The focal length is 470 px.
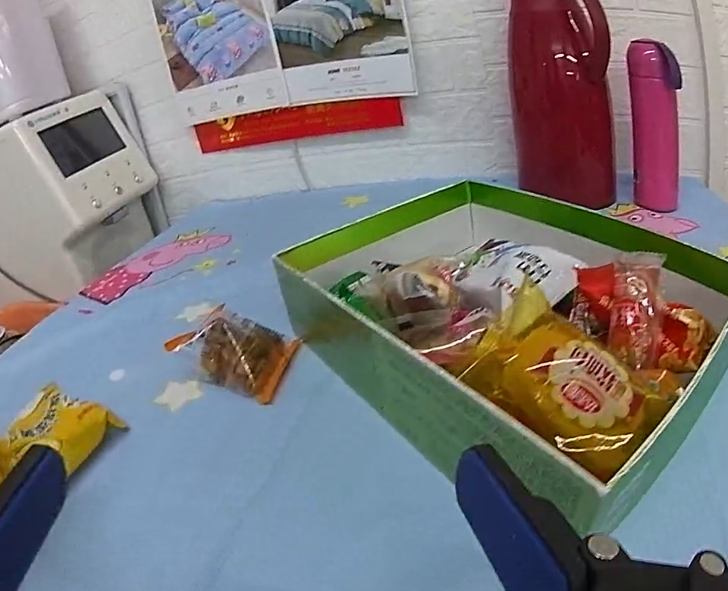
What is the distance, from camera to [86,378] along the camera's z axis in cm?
37.9

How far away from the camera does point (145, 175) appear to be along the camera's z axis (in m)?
0.80

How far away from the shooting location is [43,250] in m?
0.69

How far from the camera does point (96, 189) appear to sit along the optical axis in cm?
69.8

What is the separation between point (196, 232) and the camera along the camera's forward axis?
720mm

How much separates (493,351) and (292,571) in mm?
145

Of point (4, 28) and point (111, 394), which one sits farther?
point (4, 28)

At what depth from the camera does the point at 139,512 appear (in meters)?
0.24

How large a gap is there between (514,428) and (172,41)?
799 millimetres

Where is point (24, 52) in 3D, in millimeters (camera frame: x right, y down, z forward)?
(-566, -453, 583)

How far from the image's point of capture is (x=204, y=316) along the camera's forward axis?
0.45 meters

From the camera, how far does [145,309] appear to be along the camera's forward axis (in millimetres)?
489

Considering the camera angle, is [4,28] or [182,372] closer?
[182,372]

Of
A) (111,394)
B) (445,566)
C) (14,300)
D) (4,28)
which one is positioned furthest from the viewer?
(14,300)

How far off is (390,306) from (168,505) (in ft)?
0.60

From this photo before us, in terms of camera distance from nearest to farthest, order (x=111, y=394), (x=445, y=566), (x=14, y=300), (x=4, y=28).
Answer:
(x=445, y=566) < (x=111, y=394) < (x=4, y=28) < (x=14, y=300)

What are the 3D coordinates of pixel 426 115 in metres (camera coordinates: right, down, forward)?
(0.106, -0.276, 0.686)

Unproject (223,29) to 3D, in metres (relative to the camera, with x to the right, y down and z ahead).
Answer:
(-0.205, -0.438, 0.649)

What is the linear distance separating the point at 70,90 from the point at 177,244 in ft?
1.59

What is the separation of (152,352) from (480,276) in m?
0.30

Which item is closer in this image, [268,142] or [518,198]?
[518,198]

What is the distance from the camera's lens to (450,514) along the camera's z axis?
21.8 centimetres

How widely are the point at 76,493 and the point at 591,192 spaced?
624mm
